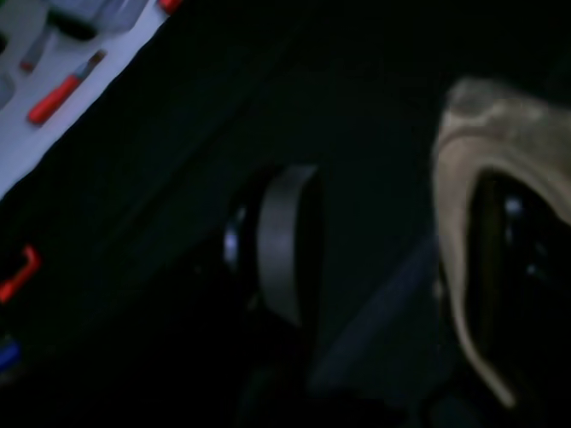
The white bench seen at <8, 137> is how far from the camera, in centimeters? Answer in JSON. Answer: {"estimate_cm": 64.4}
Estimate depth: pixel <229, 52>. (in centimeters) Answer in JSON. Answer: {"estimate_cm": 47.3}
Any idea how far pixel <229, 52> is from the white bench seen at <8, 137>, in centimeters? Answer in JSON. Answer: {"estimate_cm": 32.9}
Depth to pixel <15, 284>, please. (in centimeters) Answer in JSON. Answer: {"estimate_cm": 49.5}
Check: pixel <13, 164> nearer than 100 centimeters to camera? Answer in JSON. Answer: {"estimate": true}
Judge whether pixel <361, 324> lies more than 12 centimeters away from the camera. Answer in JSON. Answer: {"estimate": true}
